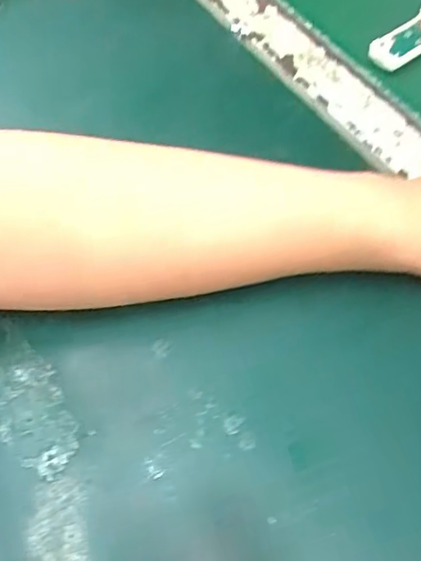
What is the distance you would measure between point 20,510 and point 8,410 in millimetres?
46

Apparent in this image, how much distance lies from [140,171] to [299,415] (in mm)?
142

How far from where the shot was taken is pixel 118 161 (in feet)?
0.875

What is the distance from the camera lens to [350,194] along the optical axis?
27.0 cm

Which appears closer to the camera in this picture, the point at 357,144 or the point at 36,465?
the point at 36,465

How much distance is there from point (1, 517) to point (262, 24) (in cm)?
35.6

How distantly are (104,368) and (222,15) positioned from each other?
0.914 feet

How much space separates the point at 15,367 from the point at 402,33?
1.128ft

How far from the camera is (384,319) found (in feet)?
0.918

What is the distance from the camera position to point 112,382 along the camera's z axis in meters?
0.275

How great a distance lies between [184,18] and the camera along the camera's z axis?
436 mm

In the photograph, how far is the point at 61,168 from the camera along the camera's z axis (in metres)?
0.262

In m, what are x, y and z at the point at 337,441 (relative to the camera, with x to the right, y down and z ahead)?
(0.062, 0.079, 0.266)

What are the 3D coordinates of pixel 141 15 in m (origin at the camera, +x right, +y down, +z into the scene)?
(-0.054, -0.206, 0.450)

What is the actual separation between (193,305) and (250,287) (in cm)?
3.1

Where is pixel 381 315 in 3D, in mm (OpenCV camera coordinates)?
(87, 18, 281)

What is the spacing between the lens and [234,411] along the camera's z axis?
269mm

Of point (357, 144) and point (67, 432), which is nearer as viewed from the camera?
point (67, 432)

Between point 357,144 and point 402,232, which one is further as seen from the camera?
point 357,144

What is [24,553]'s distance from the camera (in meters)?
0.242

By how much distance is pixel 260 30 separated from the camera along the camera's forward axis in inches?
16.03
